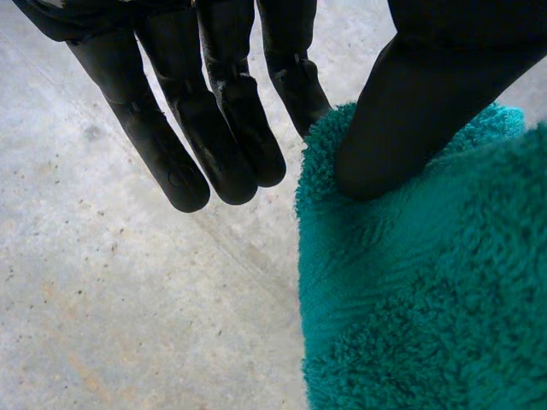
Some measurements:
### What's the z-distance of point (85, 221) from the camera? Tell me briefly.
It's roughly 72.3cm from the lens.

### Estimate depth: point (55, 325). Tell me briefly.
It's 63.5cm away.

### Who's closer to the camera, point (267, 274) or point (365, 67)? Tell me briefly.
Point (267, 274) is in front.

